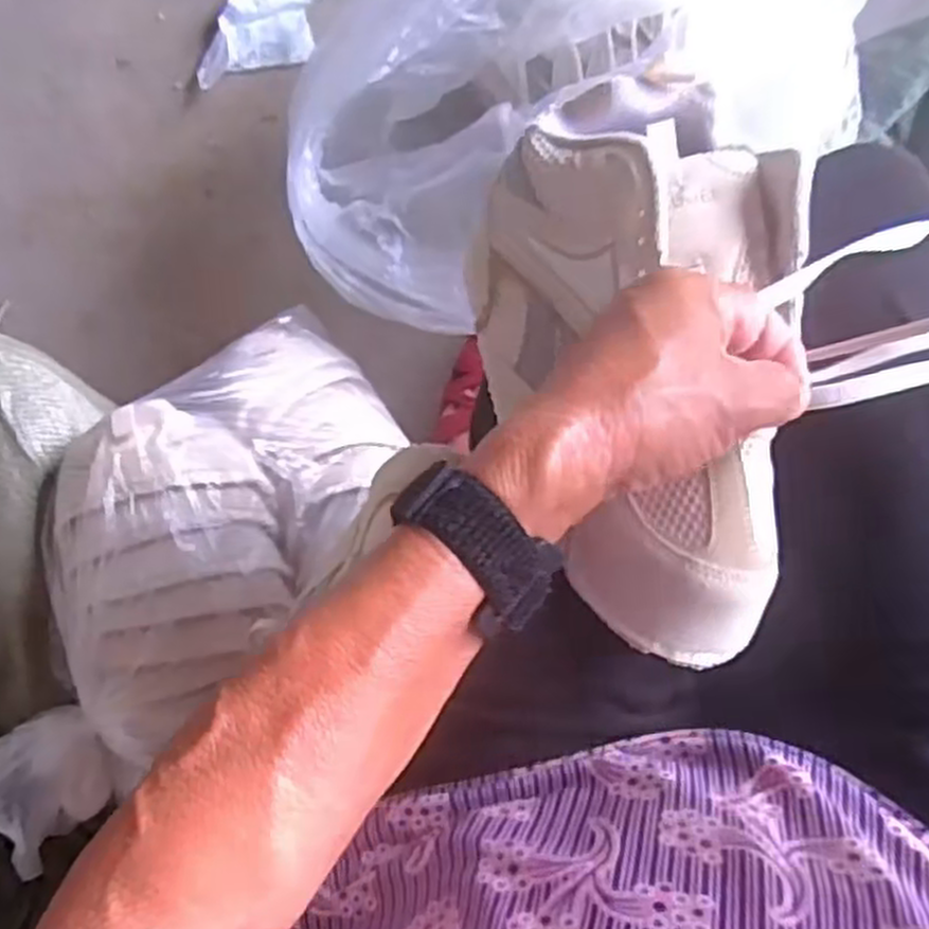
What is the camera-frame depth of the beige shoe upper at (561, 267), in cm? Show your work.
Edges: (680, 74), (629, 645)
Physical size across the line of sight ~ 23.0 cm
Apparent size = sqrt((680 - 629)**2 + (645 - 74)**2) = 573 px
Focal length ~ 840 px
Distance = focal length * physical size / apparent size = 840 * 23.0 / 573 = 33.7 cm
